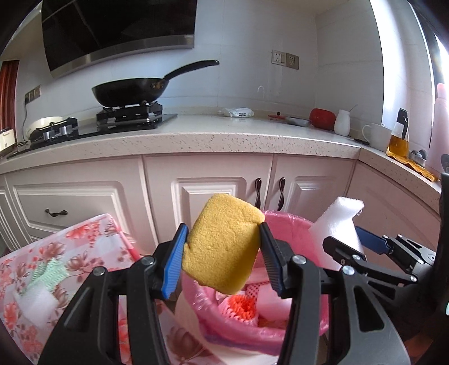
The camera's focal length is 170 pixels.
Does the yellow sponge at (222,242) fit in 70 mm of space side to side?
Yes.

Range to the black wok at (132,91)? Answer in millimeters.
Roughly 428 mm.

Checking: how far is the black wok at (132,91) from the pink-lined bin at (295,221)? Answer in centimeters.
Roughly 57 cm.

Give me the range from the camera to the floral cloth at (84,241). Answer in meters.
Roughly 0.28 m.

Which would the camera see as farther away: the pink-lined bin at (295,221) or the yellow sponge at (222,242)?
The pink-lined bin.

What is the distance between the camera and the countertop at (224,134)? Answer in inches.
Roughly 12 in.

